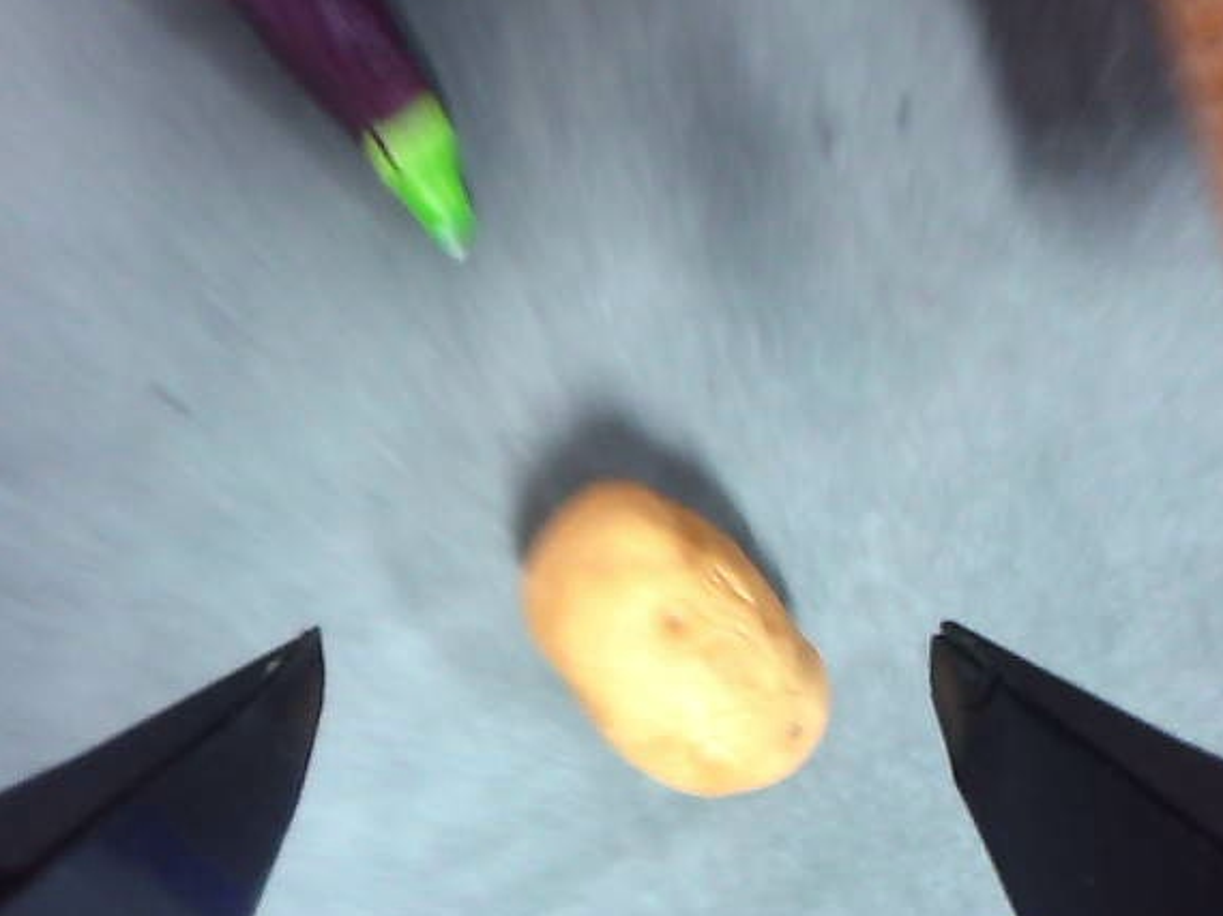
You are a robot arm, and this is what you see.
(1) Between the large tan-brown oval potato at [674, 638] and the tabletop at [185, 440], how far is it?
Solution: 14.1 centimeters
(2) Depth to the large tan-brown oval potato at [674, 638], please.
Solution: 23.4 centimeters
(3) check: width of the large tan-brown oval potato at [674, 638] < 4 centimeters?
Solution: no
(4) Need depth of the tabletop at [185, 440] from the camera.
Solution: 26.1 centimeters
